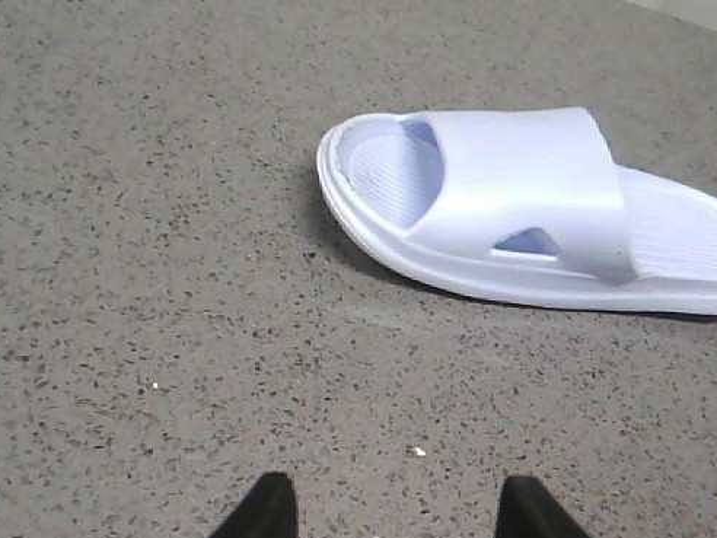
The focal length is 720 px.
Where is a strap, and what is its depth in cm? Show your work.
Pixel: (523, 171)
Opposite edges: (439, 193), (621, 193)
Apparent size = 621 − 439 = 182 px
Real size ≈ 7.8 cm
Depth = focal length × real size ÷ apparent size = 720 × 7.8 ÷ 182 = 30.9 cm
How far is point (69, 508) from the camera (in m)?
0.207
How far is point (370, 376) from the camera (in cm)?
27.2
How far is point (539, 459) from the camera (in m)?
0.276
